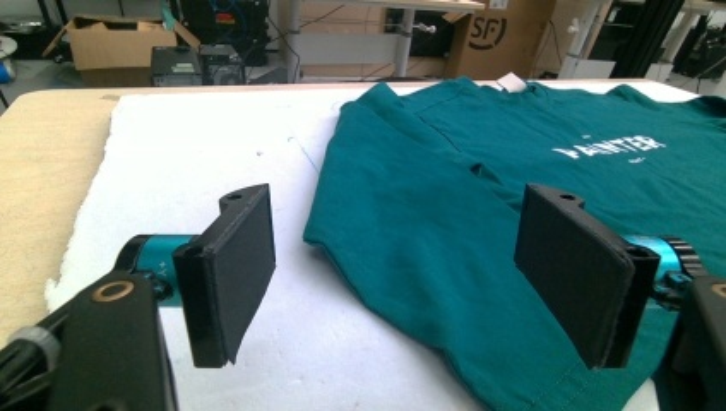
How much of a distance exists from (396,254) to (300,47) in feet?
5.799

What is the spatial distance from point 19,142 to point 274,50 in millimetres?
1921

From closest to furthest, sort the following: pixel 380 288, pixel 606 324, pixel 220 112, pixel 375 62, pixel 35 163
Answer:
pixel 606 324, pixel 380 288, pixel 35 163, pixel 220 112, pixel 375 62

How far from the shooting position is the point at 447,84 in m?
0.423

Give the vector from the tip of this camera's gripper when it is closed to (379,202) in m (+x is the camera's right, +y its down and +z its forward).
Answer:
(0.000, -0.009, 0.107)

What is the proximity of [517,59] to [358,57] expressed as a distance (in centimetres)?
111.9

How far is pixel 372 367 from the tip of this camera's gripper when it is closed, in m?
0.061

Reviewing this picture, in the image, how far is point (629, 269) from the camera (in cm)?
6.8

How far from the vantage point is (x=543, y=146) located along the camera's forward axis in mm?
321

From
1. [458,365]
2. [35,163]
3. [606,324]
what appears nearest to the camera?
[606,324]

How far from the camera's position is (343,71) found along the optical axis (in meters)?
1.981

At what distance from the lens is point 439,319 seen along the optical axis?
6.24 inches

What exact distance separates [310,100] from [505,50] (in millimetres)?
2278

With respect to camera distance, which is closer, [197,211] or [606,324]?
[606,324]

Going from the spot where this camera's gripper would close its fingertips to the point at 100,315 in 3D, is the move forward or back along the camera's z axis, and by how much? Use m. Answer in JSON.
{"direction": "back", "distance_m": 0.055}

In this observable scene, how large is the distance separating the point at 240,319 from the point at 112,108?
337mm

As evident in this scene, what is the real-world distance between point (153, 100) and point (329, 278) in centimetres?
26.5

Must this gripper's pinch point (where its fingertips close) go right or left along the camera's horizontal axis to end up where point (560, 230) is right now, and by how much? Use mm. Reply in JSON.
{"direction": "right", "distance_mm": 37}

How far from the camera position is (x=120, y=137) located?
26.8 centimetres

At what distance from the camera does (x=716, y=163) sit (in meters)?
0.337

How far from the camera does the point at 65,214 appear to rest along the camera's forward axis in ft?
0.691

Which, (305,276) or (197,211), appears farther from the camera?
(197,211)

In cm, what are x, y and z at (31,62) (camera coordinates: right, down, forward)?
(-183.8, -79.4, 204.8)

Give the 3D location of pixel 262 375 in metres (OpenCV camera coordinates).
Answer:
(-0.036, 0.062, 0.134)

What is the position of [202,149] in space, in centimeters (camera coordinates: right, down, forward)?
(-11.4, -4.0, 26.4)

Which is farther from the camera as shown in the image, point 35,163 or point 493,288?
point 35,163

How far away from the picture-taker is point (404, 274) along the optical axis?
180 mm
